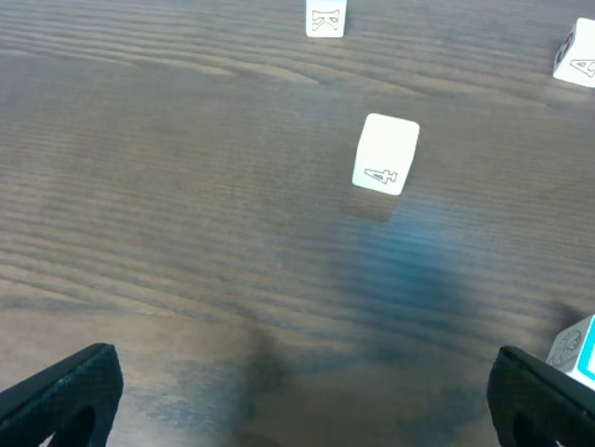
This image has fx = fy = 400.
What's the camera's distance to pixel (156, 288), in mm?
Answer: 204 millimeters
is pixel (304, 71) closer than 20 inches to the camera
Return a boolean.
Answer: True
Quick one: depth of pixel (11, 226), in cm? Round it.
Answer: 22 centimeters
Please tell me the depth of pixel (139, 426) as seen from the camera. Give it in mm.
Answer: 171 millimeters
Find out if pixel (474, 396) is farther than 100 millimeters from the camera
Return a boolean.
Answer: True
